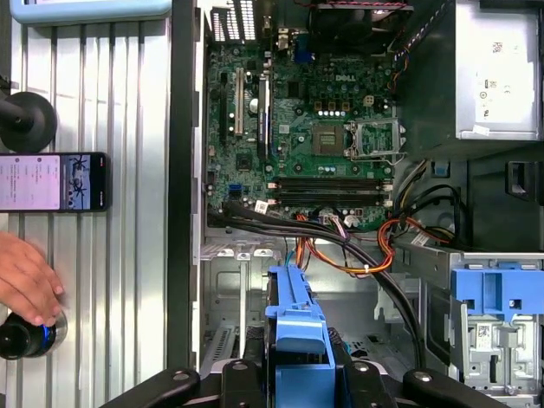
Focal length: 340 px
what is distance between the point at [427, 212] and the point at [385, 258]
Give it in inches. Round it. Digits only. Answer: 5
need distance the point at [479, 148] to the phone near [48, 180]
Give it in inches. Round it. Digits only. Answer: 21
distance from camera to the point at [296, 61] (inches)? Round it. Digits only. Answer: 18
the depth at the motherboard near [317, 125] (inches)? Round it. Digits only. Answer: 18
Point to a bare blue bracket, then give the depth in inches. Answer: [499, 294], 12 inches
